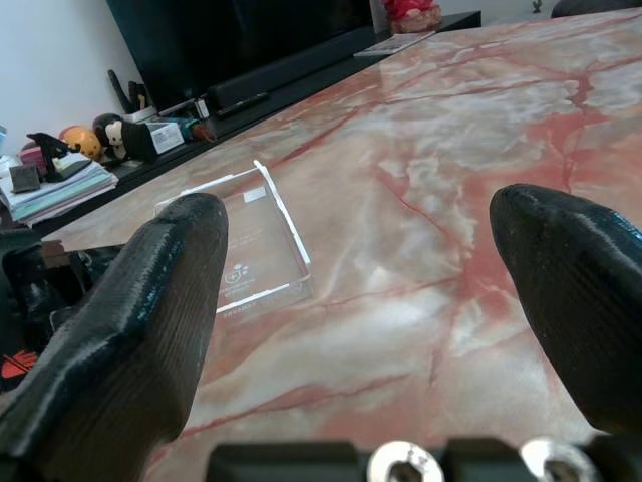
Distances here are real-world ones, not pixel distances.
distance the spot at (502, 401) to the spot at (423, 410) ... 28 millimeters.
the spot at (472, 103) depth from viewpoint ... 402 millimeters.
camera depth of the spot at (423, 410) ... 152 millimeters.
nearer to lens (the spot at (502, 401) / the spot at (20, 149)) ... The spot at (502, 401).
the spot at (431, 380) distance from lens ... 162 millimeters.
